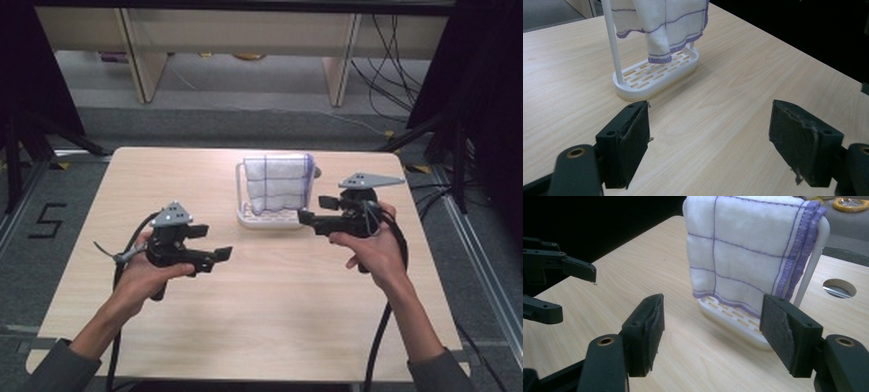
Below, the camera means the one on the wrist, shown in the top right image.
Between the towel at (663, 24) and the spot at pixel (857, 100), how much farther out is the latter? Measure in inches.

6.7 inches.

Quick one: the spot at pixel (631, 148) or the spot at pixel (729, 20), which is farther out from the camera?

The spot at pixel (729, 20).

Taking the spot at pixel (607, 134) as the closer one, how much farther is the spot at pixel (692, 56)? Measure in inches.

11.0 inches.

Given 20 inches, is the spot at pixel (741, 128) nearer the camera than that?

Yes.

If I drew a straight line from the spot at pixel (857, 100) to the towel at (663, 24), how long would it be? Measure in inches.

16.8 inches.

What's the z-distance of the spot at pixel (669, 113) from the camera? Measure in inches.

10.6 inches.

